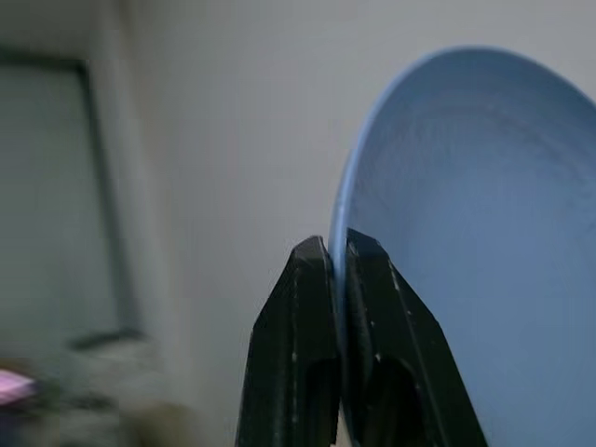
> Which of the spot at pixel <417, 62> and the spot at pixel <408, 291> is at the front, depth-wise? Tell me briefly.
The spot at pixel <408, 291> is closer.
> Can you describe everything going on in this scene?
A black two-fingered gripper is holding a round, light-blue plate by its edge, with the plate tilted up on its side. Behind it is a plain, pale grey wall. On the left, out of focus, there is a greenish-grey panel with a dark edge, and some blurry items with a spot of pink sit at the bottom.
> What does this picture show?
It shows a black gripper pinching the rim of a light-blue plate in front of a blurry, pale wall.
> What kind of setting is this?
It looks like an indoor space with a plain, pale wall in the background.
